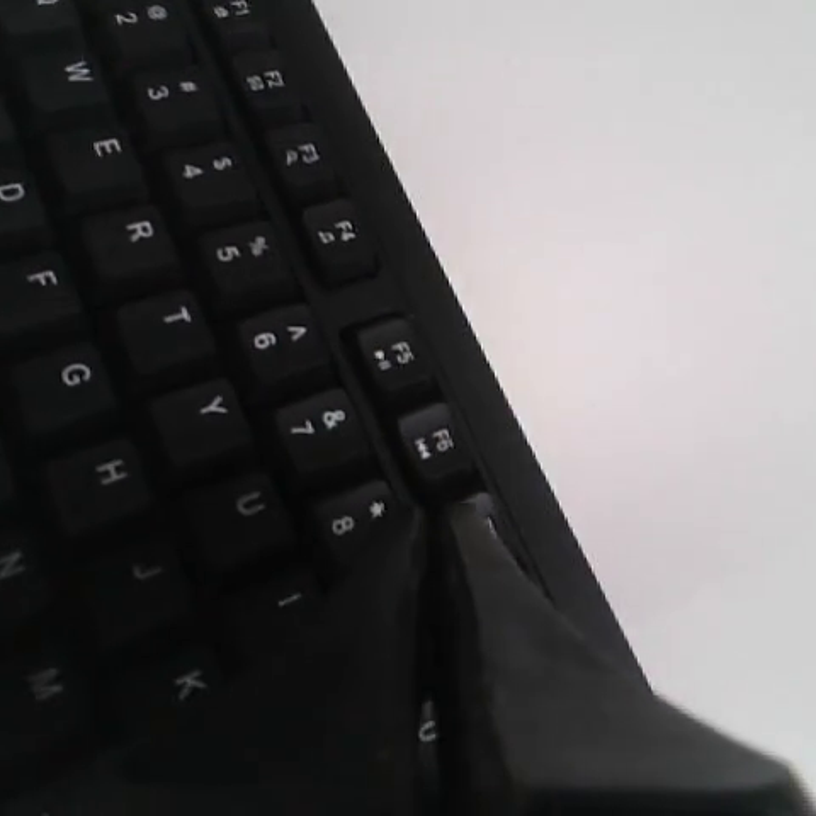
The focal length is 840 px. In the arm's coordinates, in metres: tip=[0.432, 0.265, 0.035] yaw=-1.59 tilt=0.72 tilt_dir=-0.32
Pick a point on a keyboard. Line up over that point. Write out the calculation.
Keyboard: pixel (181, 361)
Spot straight below the gripper: (384, 615)
Offset right in the image ≈ -0.038 m
Offset up in the image ≈ 0.043 m
Image right, in the arm's axes = (cos(yaw), sin(yaw)) = (cos(-1.59), sin(-1.59)) = (-0.019, -1.000)
Image up, in the arm's axes = (-sin(yaw), cos(yaw)) = (1.000, -0.019)
Move = offset right × image right + offset up × image up = -0.038 × (-0.019, -1.000) + 0.043 × (1.000, -0.019) = (0.044, 0.037) m
Target = tip + move = (0.432, 0.265) + (0.044, 0.037) = (0.476, 0.302) m
Distance to move = √(0.044² + 0.037²) = 0.057 m
Lined up before moving (within 0.02 m)? 0.057 ≥ 0.02, so no
